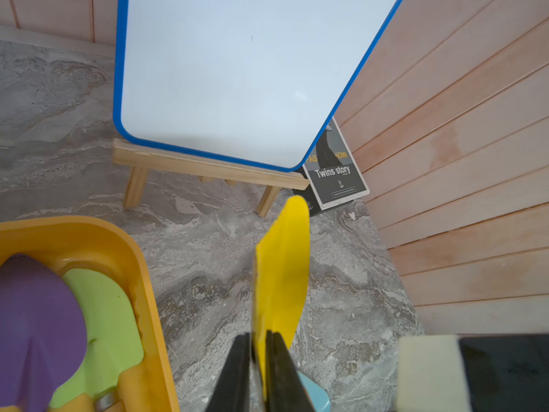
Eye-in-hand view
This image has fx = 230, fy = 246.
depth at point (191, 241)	278 mm
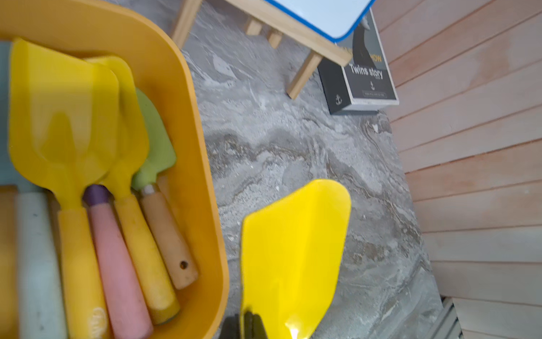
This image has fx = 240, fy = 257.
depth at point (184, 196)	205 mm
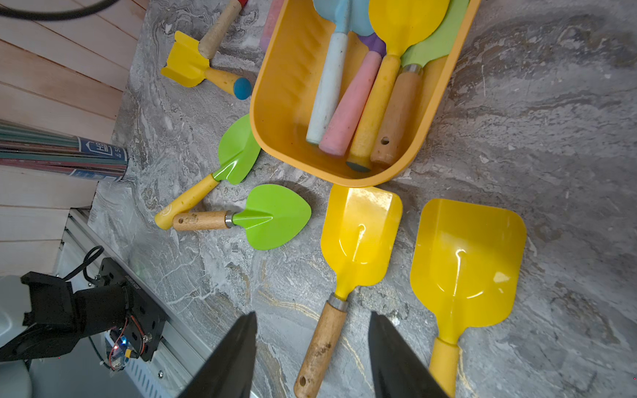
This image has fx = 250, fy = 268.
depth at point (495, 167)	200 mm
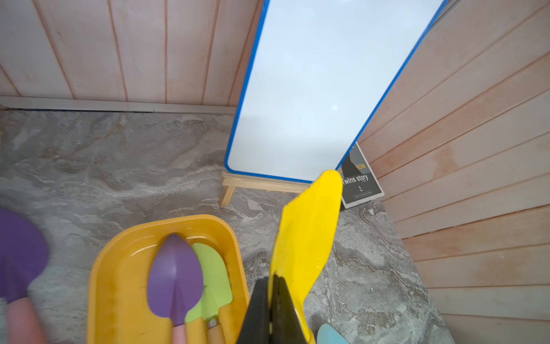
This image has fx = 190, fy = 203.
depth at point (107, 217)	277 mm
